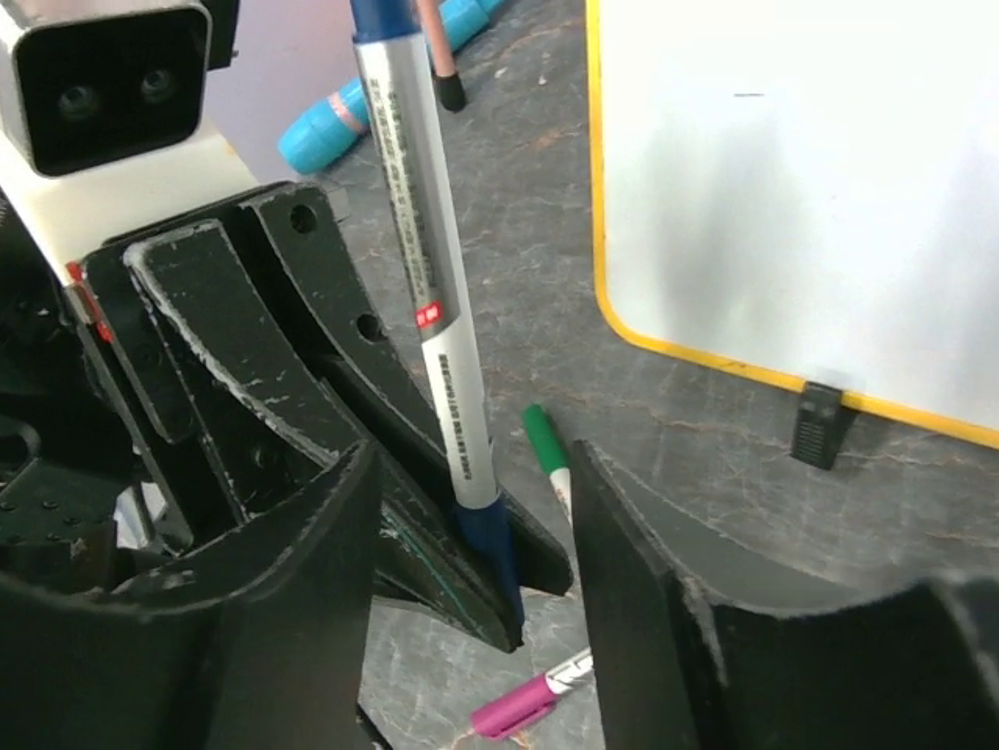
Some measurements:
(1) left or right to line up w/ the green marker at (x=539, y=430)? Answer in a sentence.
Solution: Pretty sure it's right.
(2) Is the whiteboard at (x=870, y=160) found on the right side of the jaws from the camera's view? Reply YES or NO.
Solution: YES.
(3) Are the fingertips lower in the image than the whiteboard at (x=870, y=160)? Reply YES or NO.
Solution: YES.
